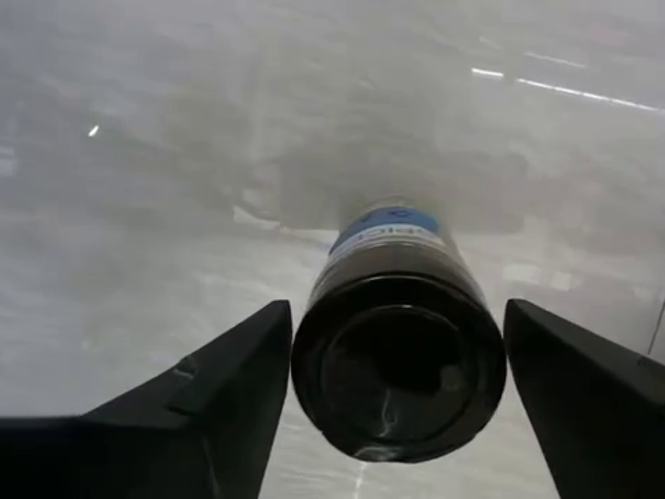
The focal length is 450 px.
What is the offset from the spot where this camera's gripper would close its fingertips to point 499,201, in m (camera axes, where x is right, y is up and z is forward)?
(0.054, 0.039, 0.085)

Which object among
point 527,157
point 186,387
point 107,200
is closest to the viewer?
point 186,387

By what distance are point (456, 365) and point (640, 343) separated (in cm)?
16.6

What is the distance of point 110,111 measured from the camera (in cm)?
19.9

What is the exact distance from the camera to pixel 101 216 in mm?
212

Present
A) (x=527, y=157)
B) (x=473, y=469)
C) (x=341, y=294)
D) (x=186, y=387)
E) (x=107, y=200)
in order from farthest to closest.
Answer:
1. (x=473, y=469)
2. (x=107, y=200)
3. (x=527, y=157)
4. (x=341, y=294)
5. (x=186, y=387)

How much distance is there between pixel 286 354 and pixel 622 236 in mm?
170

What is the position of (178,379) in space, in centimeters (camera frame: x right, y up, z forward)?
(-2.3, -2.0, 7.0)

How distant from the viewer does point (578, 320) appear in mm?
204

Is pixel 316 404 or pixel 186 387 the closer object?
pixel 186 387

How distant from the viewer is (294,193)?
7.88 inches

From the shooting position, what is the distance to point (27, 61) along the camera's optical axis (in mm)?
198

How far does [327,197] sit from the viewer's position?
19.9 centimetres

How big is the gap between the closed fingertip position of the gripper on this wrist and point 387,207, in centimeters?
9.7

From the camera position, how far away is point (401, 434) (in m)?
0.10

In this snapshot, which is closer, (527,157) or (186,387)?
(186,387)

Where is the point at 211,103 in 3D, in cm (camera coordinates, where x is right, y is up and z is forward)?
(-5.0, 6.1, 19.3)

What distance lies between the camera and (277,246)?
20.7 centimetres

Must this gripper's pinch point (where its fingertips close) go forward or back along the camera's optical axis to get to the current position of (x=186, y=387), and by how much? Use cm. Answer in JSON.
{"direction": "back", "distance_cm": 4.1}

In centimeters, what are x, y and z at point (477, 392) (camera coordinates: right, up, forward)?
(3.0, -3.0, 9.2)

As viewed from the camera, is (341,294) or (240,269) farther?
(240,269)

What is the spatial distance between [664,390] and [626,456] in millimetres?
11

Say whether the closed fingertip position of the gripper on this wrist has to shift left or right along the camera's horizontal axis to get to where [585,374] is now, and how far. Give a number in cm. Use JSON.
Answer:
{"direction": "right", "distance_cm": 2.3}

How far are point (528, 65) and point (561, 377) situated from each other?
144 millimetres

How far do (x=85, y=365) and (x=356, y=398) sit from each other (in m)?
0.19

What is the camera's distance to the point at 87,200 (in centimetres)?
21.1
